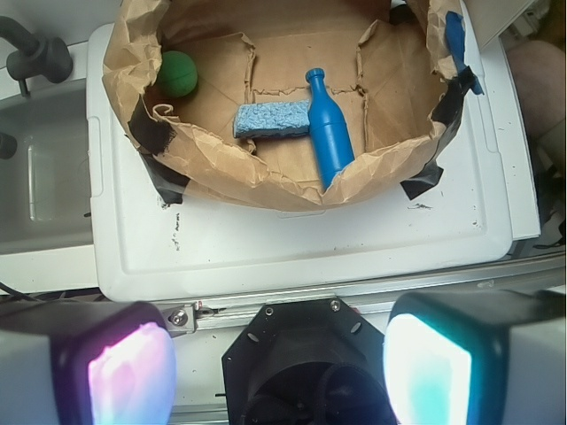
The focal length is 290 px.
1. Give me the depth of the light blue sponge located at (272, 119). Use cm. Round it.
Its depth is about 25 centimeters.
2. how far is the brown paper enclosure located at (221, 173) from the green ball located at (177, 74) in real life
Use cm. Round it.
Roughly 16 centimeters.
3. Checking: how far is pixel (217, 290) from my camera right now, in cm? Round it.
Depth: 28 centimeters.
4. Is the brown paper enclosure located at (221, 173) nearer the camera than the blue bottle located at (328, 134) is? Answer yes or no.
Yes.
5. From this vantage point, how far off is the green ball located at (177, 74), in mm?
Looks like 263 millimeters.
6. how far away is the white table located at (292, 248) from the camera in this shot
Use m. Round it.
It's about 0.28 meters away.
